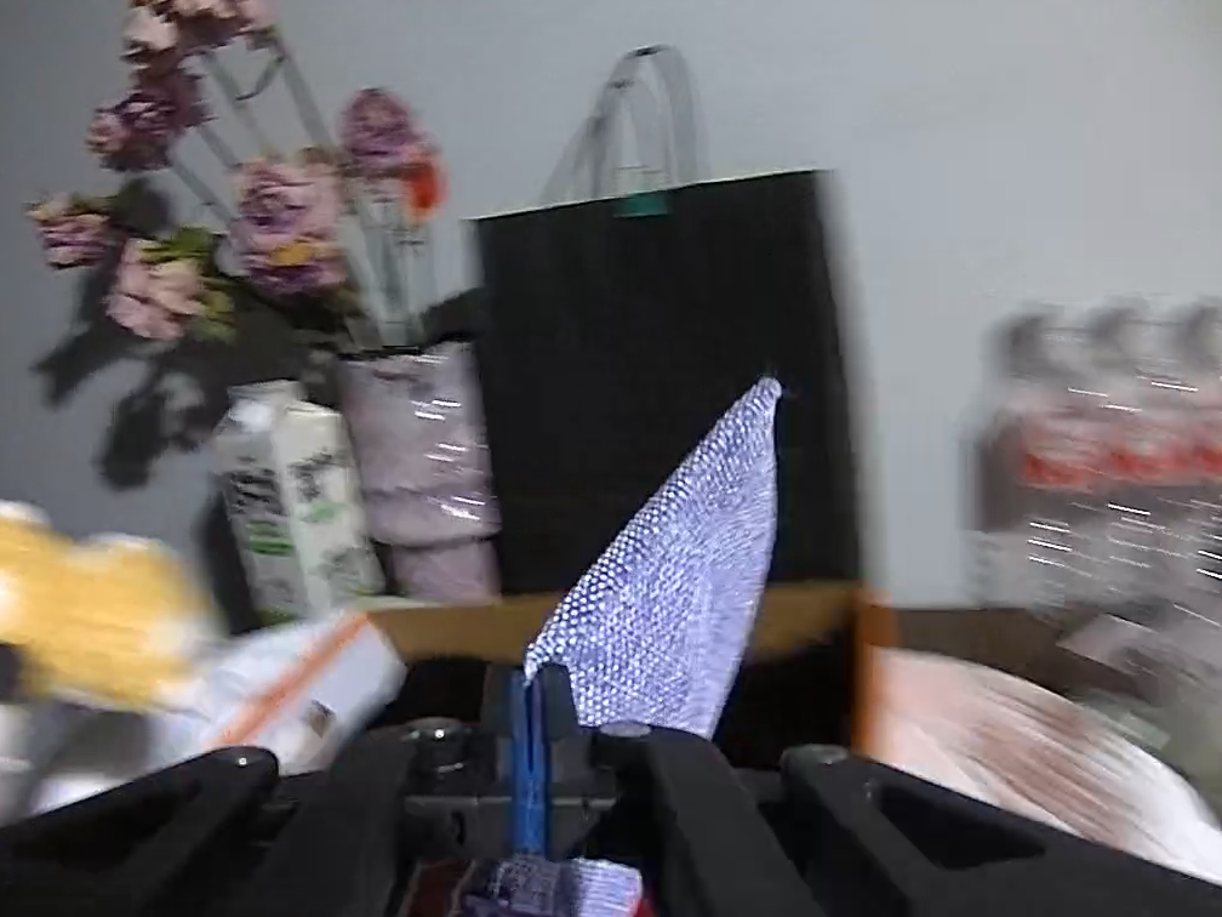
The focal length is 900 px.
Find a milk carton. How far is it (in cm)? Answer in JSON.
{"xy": [281, 449], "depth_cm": 66.3}
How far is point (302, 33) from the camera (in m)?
0.730
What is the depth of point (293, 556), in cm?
68.1
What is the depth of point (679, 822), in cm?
7.8
